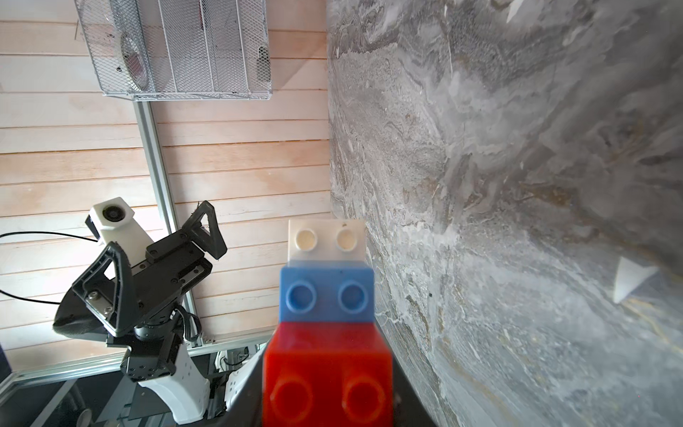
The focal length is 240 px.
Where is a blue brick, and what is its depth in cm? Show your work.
Pixel: (326, 289)
Endpoints: (280, 291), (373, 292)
Span in the image = sqrt((373 - 280)^2 + (292 - 291)^2) = 93 px
Real span ≈ 2.8 cm
Distance from the camera = focal length * real span / span in the image = 240 * 2.8 / 93 = 7.2 cm
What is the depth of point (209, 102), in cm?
57.3
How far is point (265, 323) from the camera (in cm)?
76.5
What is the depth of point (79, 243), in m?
0.596
